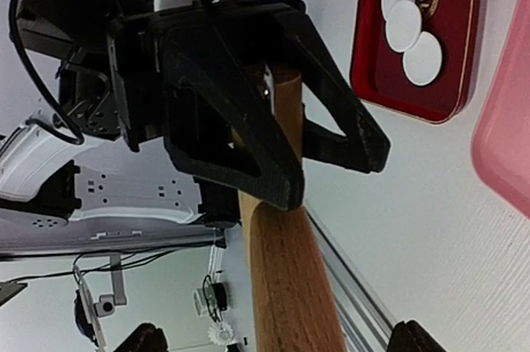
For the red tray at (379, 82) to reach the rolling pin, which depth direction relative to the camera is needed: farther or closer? closer
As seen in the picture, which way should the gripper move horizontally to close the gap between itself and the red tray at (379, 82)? right
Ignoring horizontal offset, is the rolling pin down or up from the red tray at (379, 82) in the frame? down
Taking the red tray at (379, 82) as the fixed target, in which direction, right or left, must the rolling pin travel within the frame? right
